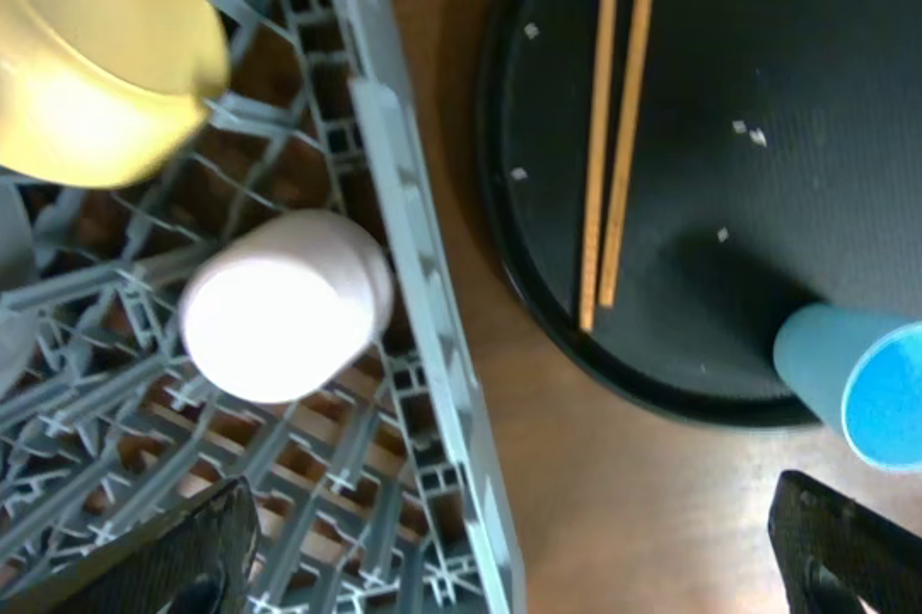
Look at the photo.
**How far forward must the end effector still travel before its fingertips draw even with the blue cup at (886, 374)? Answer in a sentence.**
The along-axis distance from the fingertips to the blue cup at (886, 374) works out to 19.9 centimetres.

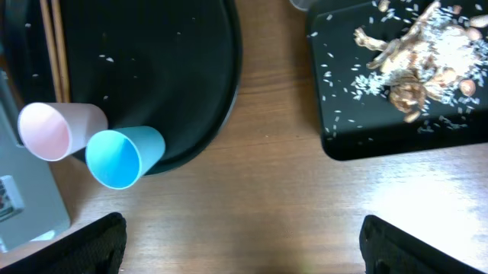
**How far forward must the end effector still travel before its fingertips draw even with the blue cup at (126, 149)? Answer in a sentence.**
The along-axis distance from the fingertips to the blue cup at (126, 149) works out to 24.7 centimetres.

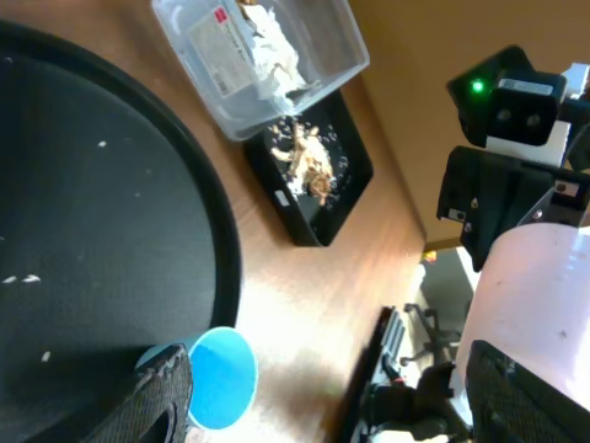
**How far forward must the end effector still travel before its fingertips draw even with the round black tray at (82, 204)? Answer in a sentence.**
The along-axis distance from the fingertips to the round black tray at (82, 204) works out to 23.4 centimetres.

